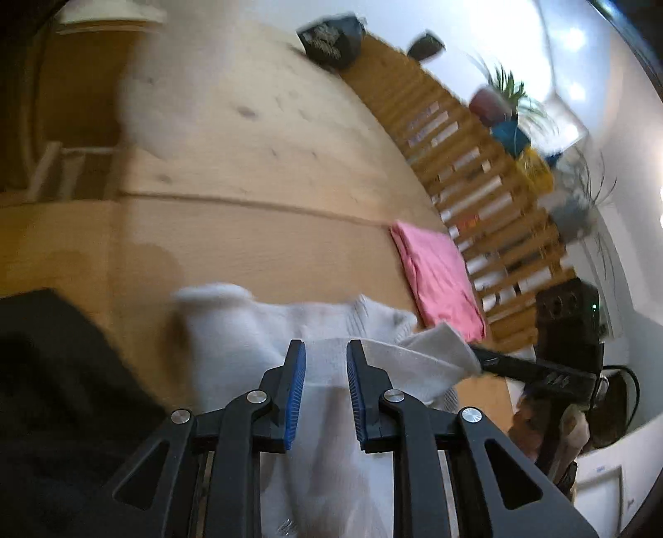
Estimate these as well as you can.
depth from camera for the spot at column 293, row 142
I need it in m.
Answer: 0.345 m
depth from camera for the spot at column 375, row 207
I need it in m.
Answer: 0.408 m
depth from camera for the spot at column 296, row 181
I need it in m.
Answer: 0.306 m
